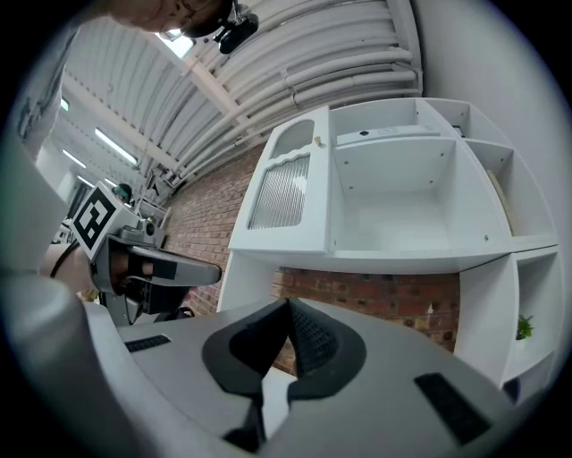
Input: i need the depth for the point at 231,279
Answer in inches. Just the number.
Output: 15.7
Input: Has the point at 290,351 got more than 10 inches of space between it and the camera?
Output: Yes.
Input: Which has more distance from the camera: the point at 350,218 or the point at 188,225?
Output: point at 188,225
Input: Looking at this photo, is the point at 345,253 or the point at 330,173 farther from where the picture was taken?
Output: point at 330,173
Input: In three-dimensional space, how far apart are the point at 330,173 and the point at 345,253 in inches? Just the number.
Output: 8.2
